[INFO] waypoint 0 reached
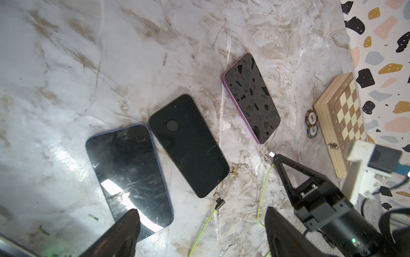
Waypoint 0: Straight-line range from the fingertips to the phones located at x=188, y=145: 125 mm.
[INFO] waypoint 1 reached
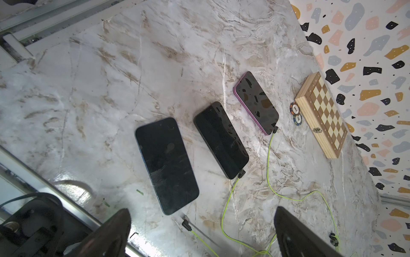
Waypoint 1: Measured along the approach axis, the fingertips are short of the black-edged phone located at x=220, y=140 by 193 mm.
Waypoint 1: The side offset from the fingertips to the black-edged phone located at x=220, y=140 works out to 36 mm right.
